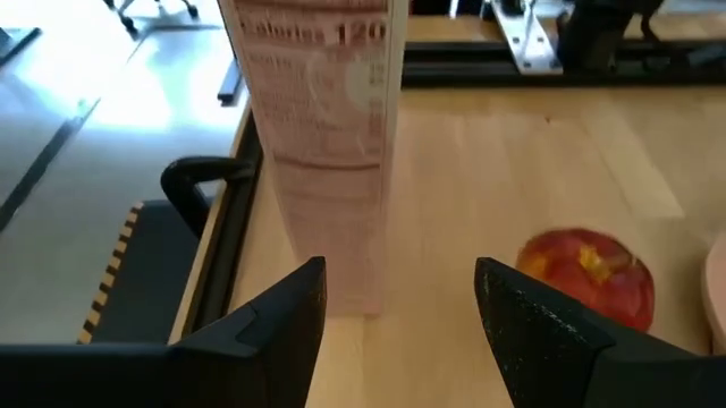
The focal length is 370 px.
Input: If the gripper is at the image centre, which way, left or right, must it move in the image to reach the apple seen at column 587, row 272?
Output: Right
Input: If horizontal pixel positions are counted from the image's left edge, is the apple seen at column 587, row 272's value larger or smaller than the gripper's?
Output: Larger
